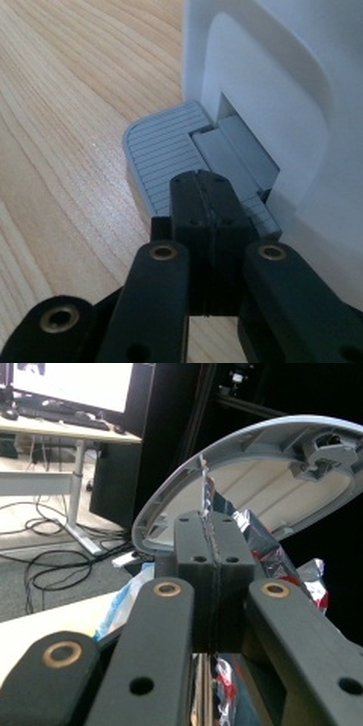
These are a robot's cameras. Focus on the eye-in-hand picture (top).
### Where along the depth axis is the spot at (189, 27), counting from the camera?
Approximately 12 centimetres.

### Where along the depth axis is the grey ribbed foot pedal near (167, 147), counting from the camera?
Approximately 12 centimetres.

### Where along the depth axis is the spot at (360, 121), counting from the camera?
Approximately 6 centimetres.

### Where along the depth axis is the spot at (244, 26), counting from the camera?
Approximately 9 centimetres.

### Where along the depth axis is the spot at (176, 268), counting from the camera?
Approximately 6 centimetres.

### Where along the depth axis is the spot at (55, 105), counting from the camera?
Approximately 16 centimetres.

